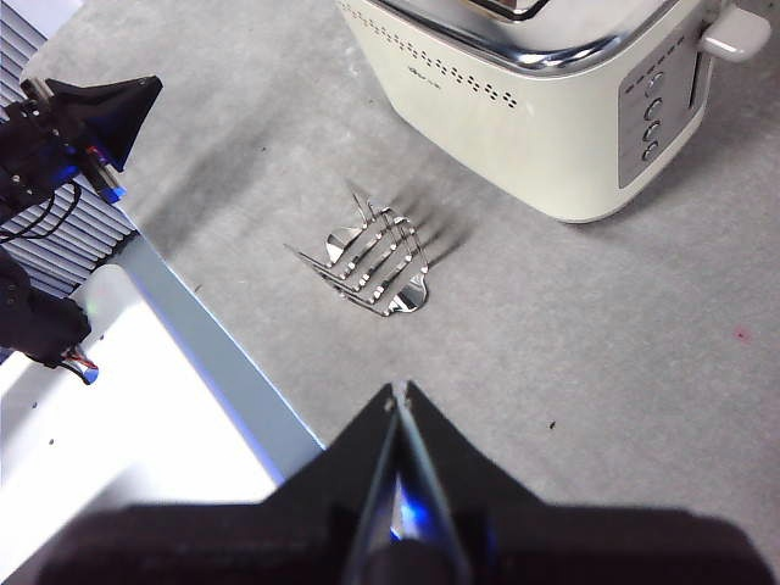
Is the button at (x=653, y=110) on the left or right of the gripper as seen in the photo? Use a full sentence.
=> Measured against the claw, the button at (x=653, y=110) lies right.
Is the toaster on the left or right of the gripper as seen in the photo? Use a full sentence.
=> Measured against the claw, the toaster lies right.
Would you say the end effector should go up or down, in its camera view, to point directly at the button at (x=653, y=110)? Use a full sentence.
=> From the wrist cam's viewpoint, getting the tool on the button at (x=653, y=110) means going up.
Still short of the toaster after the jaws advance 12 inches straight ahead? Write 1 for yes and 0 for no.
=> 0
